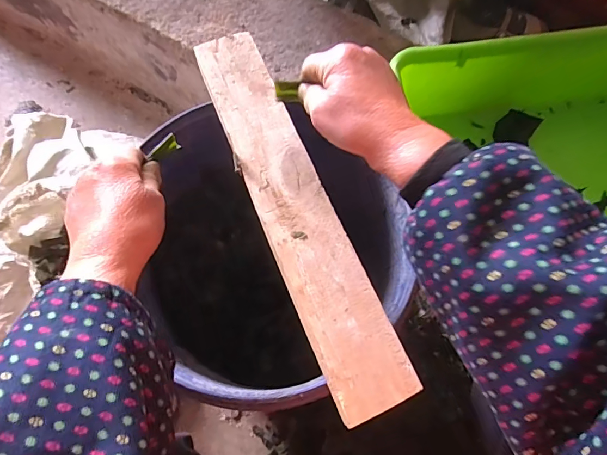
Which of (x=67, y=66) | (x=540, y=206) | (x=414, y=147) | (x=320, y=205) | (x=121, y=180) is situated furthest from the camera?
(x=67, y=66)

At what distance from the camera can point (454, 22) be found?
93.3 centimetres

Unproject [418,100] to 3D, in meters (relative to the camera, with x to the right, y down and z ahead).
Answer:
(0.167, -0.184, 0.607)

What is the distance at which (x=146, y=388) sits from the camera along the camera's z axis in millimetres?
241

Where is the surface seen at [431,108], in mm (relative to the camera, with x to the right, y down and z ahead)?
(186, -173, 609)

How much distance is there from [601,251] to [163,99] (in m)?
0.873

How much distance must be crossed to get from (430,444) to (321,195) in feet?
1.388

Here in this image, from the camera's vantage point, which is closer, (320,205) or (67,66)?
(320,205)

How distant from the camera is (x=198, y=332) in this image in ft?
1.731

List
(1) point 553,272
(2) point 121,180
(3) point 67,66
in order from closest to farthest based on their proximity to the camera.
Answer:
1. (1) point 553,272
2. (2) point 121,180
3. (3) point 67,66

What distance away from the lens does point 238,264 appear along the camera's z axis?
504mm

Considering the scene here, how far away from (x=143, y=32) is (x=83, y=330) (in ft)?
2.134

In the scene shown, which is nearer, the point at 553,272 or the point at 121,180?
the point at 553,272

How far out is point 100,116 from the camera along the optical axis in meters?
0.914

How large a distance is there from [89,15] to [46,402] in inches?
31.55

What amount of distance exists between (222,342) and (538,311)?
15.88 inches

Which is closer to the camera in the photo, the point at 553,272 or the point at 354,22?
the point at 553,272

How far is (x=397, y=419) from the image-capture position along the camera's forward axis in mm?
591

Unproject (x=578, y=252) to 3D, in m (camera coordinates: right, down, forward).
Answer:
(0.148, 0.013, 0.225)

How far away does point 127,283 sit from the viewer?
0.887ft

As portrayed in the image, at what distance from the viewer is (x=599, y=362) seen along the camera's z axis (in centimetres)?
20.7

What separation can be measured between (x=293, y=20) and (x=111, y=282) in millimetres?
592

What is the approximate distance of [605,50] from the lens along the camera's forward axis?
1.995ft
